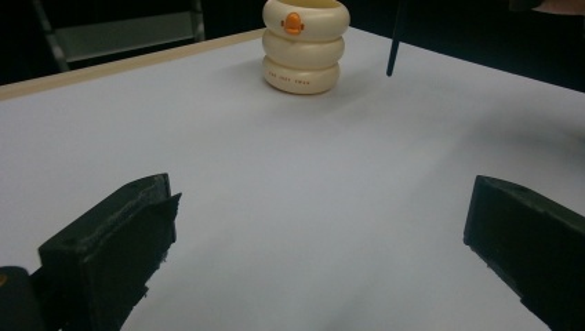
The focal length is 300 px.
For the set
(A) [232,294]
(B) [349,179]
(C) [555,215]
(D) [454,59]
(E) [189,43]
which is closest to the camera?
(C) [555,215]

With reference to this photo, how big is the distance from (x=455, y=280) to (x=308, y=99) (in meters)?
0.250

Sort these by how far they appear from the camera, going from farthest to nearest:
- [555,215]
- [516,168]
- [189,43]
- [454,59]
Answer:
[189,43], [454,59], [516,168], [555,215]

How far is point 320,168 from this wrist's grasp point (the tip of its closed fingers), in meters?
0.160

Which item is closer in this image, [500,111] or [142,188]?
[142,188]

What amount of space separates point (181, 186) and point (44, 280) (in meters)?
0.193

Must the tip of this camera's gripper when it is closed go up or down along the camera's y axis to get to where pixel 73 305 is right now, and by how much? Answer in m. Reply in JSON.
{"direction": "down", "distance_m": 0.018}

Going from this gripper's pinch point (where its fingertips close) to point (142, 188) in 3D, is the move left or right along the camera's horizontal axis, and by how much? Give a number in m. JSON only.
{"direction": "left", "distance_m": 0.046}

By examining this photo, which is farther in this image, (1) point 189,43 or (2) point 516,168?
(1) point 189,43

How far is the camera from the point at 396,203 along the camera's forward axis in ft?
0.810

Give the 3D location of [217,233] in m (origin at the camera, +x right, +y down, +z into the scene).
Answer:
(-0.053, 0.048, 0.210)

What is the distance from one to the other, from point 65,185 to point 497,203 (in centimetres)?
27.7

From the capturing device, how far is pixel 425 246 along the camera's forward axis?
217 millimetres

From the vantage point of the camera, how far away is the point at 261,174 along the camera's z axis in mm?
260

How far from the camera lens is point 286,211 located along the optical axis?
231 mm

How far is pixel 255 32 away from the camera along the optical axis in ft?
1.972

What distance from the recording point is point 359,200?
24.6cm

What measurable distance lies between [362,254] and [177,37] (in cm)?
189.7

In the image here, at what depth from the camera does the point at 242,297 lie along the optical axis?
17.7 cm

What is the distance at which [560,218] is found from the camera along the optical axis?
0.065 metres

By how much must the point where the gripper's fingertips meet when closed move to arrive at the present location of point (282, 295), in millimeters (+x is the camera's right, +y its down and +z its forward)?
(-16, 71, 66)

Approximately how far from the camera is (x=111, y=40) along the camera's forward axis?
4.988ft

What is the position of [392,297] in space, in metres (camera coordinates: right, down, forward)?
(0.062, 0.082, 0.185)

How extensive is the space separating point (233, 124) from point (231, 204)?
0.112 meters

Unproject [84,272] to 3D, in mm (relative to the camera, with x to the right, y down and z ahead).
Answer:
(-37, 19, 53)

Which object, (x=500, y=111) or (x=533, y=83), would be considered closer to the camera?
(x=500, y=111)

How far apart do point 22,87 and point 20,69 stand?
1064 mm
